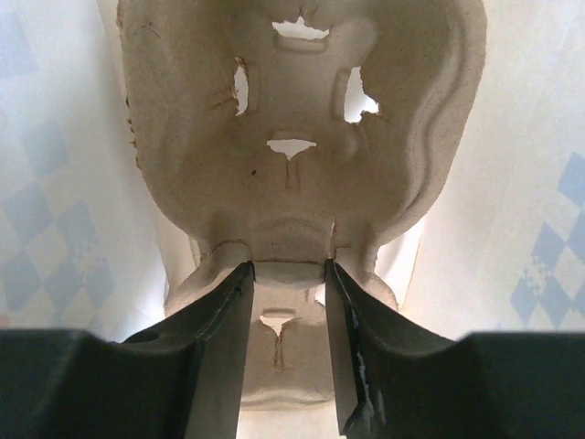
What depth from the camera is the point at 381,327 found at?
81 mm

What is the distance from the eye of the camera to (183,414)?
62mm

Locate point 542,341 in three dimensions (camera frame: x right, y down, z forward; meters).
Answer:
(0.024, 0.011, 0.034)

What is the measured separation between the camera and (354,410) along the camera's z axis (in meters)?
0.081

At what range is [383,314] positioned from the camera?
91mm

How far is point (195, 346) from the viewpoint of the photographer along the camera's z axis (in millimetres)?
66

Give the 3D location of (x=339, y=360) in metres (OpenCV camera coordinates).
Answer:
(0.014, 0.040, 0.106)

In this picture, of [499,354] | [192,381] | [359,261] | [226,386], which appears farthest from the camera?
[359,261]

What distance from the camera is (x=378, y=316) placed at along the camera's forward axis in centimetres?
8.9

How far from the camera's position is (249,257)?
0.463 feet

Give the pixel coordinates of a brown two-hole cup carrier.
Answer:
(302, 120)

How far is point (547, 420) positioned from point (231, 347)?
3.20 inches

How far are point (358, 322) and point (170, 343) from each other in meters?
0.043

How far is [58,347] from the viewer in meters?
0.033

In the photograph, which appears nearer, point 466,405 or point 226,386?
point 466,405

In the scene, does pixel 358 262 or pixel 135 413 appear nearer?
pixel 135 413

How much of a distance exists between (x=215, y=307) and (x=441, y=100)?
89mm
